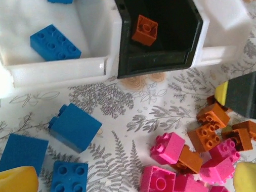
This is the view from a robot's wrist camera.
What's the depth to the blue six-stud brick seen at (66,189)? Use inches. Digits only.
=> 7.0
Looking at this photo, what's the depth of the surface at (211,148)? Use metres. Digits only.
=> 0.260
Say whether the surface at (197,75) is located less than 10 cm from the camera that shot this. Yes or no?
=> No
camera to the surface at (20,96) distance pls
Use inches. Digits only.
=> 8.3
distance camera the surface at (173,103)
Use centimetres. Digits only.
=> 28.9
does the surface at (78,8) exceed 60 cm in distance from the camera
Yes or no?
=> No
